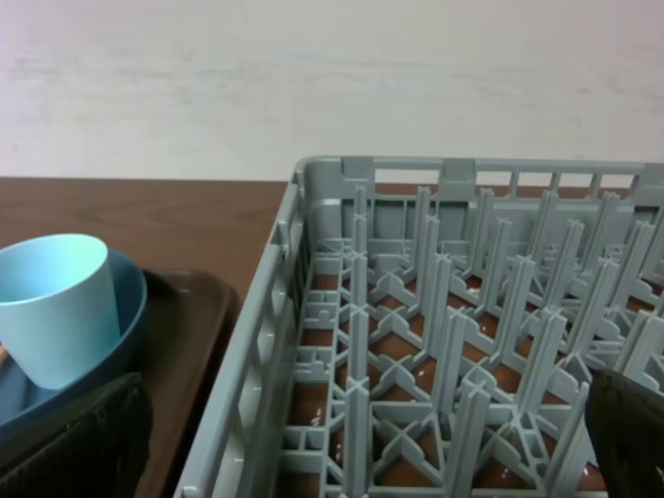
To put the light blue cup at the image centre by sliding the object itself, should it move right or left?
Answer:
Right.
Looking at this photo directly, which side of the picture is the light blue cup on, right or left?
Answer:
Left.
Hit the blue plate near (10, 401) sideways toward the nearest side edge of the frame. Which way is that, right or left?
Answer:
Left.
